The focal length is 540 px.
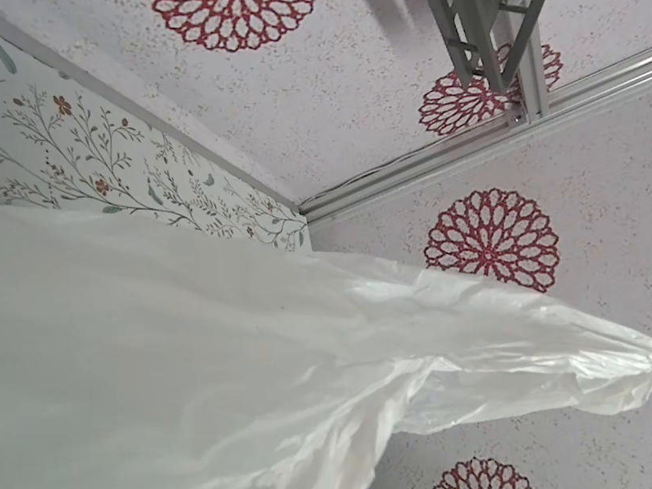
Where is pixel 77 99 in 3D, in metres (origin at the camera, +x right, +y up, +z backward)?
(-0.225, 0.121, -0.498)

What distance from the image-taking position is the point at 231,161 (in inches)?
30.26

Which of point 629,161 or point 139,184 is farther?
point 629,161

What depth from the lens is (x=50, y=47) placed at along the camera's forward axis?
1.714 ft

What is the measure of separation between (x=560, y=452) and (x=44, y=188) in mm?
730

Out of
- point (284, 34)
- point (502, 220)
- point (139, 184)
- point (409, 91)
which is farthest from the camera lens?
point (502, 220)

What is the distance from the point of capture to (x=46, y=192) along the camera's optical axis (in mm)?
429

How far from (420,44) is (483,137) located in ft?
0.815

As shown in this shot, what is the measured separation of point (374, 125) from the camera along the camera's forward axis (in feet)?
2.604

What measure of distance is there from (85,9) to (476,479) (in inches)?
30.04

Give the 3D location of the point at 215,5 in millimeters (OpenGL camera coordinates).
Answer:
(-109, 220, -545)

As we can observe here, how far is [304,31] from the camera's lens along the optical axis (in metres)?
0.600

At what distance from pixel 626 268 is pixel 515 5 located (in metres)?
0.406

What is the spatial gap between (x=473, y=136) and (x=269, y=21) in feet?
1.373

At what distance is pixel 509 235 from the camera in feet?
2.782

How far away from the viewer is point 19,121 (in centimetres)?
43.0

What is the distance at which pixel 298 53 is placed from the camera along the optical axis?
62.7 cm

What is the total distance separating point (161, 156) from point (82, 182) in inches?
5.11

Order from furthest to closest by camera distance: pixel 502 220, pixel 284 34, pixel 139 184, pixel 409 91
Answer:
pixel 502 220
pixel 409 91
pixel 284 34
pixel 139 184

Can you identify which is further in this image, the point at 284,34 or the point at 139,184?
the point at 284,34

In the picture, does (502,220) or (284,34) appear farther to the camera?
(502,220)

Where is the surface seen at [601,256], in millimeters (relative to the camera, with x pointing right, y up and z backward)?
(407, -18, -783)

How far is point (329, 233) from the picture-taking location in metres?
0.950
